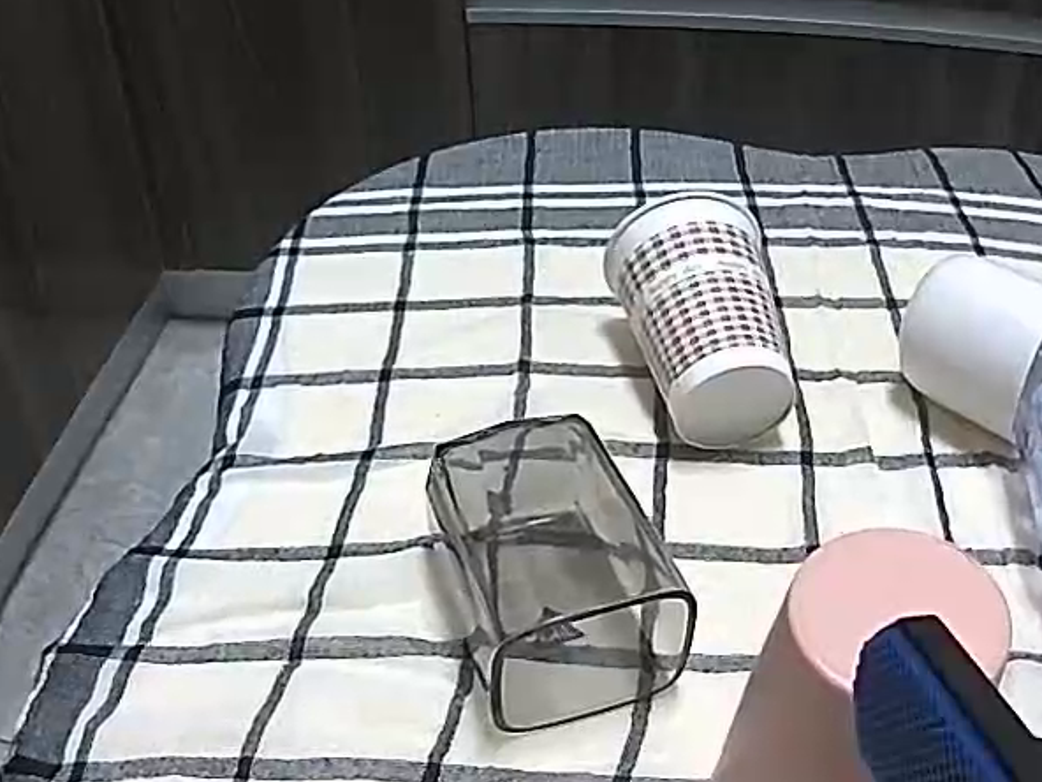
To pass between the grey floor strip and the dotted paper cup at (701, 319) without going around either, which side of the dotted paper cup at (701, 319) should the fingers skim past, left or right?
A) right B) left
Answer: B
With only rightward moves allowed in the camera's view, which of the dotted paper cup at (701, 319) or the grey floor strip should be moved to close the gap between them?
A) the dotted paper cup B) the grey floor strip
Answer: B
